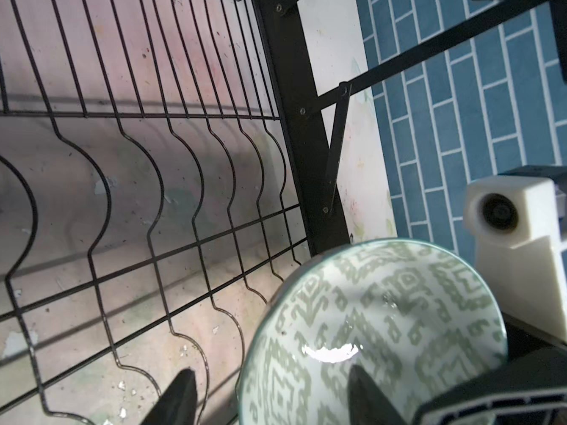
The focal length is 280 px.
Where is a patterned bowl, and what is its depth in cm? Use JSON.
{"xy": [385, 304], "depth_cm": 12.6}
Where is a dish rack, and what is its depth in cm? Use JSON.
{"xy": [98, 181], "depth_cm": 18.7}
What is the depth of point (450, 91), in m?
0.556
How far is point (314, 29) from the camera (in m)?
0.443
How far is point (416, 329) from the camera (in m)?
0.129
